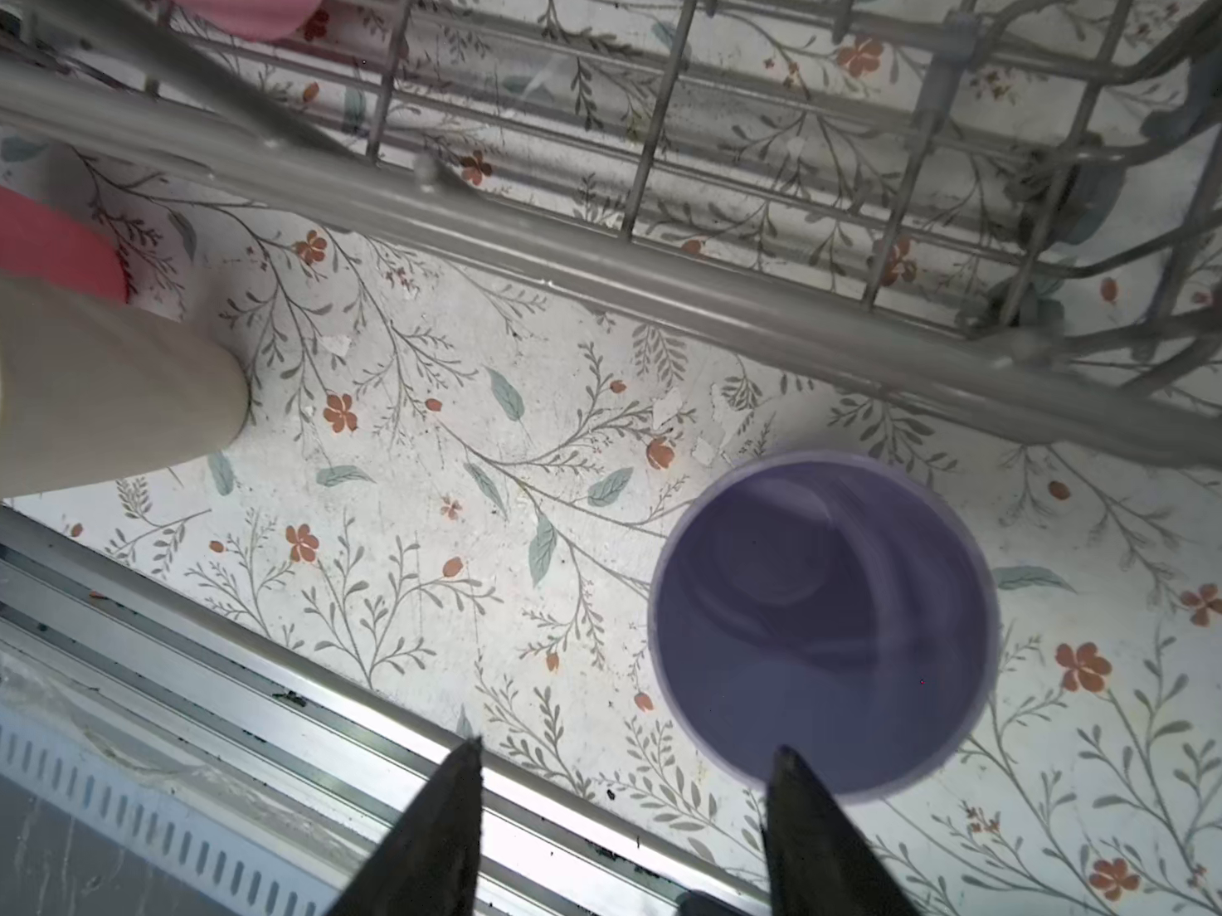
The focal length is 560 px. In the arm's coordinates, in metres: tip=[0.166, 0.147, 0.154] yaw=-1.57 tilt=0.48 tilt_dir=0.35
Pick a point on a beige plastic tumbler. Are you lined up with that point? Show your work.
Beige plastic tumbler: pixel (31, 386)
Spot straight below the gripper: (662, 682)
Error right in the image ≈ -0.203 m
Error up in the image ≈ 0.070 m
Image right, in the arm's axes = (cos(yaw), sin(yaw)) = (cos(-1.57), sin(-1.57)) = (0.001, -1.000)
Image up, in the arm's axes = (-sin(yaw), cos(yaw)) = (1.000, 0.001)
Move = error right * image right + error up * image up = -0.203 * (0.001, -1.000) + 0.070 * (1.000, 0.001) = (0.070, 0.203) m
New position = tip + move = (0.166, 0.147) + (0.070, 0.203) = (0.236, 0.350) m
Distance to move = sqrt(0.070^2 + 0.203^2) = 0.215 m
Lined up (within 0.02 m)? 0.215 >= 0.02, so no
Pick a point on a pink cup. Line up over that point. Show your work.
Pink cup: pixel (2, 224)
Spot straight below the gripper: (662, 682)
Error right in the image ≈ -0.281 m
Error up in the image ≈ 0.138 m
Image right, in the arm's axes = (cos(yaw), sin(yaw)) = (cos(-1.57), sin(-1.57)) = (0.001, -1.000)
Image up, in the arm's axes = (-sin(yaw), cos(yaw)) = (1.000, 0.001)
Move = error right * image right + error up * image up = -0.281 * (0.001, -1.000) + 0.138 * (1.000, 0.001) = (0.138, 0.281) m
New position = tip + move = (0.166, 0.147) + (0.138, 0.281) = (0.304, 0.428) m
Distance to move = sqrt(0.138^2 + 0.281^2) = 0.313 m
Lined up before the move (within 0.02 m)? 0.313 >= 0.02, so no
